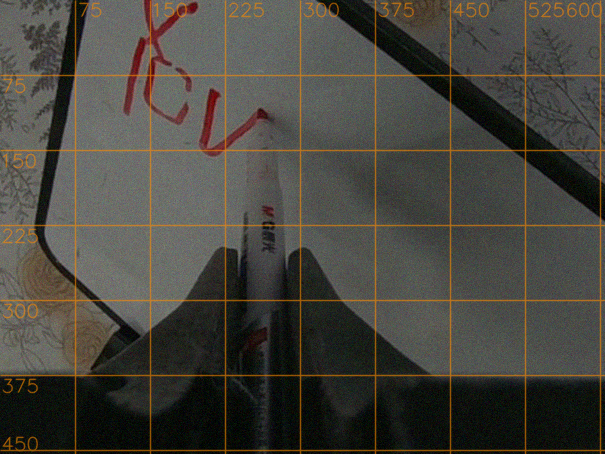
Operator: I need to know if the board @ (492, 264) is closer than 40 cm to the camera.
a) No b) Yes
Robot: b)
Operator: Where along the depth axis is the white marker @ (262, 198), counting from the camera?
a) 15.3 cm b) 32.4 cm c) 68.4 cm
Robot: a)
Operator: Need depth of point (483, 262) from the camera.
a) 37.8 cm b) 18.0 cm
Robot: b)
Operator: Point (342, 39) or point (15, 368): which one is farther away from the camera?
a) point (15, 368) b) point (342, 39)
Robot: a)
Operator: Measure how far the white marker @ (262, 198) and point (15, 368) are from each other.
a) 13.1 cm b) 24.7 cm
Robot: b)
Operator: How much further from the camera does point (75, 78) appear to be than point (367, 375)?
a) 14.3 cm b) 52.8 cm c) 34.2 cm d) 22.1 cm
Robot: a)
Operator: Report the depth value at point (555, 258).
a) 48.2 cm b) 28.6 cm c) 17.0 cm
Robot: c)
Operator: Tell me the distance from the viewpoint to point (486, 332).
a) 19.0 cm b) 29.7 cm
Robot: a)
